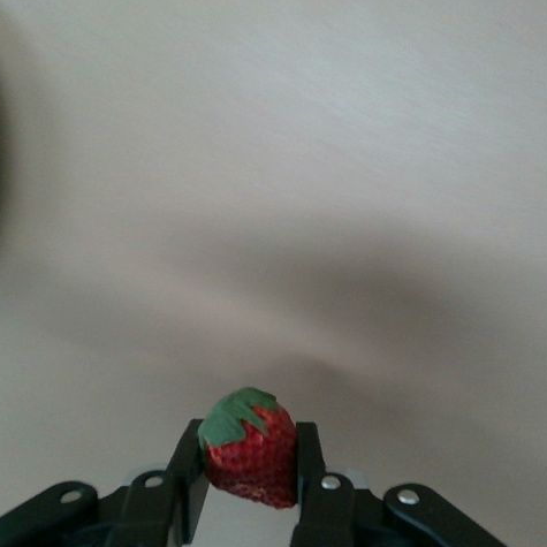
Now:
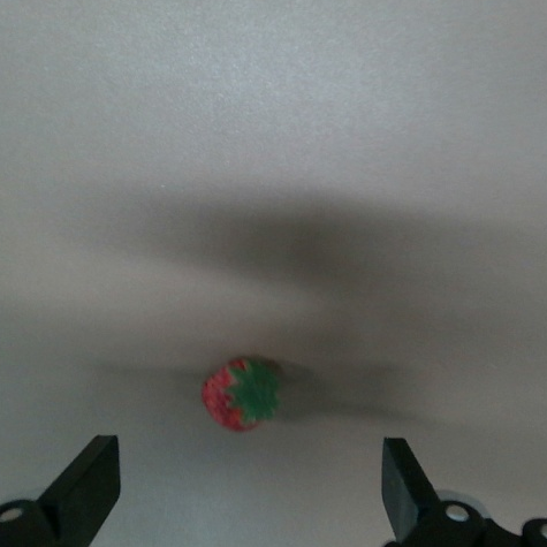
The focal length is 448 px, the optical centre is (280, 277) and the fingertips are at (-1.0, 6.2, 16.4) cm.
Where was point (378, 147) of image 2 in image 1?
[479, 175]
